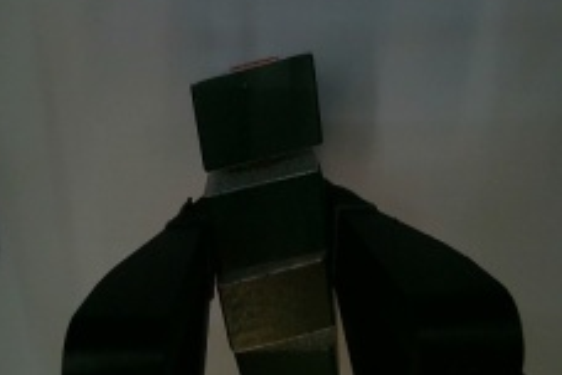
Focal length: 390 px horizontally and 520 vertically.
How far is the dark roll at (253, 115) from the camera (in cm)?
10.6
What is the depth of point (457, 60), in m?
0.14
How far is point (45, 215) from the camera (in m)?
0.18
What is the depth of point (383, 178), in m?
0.15
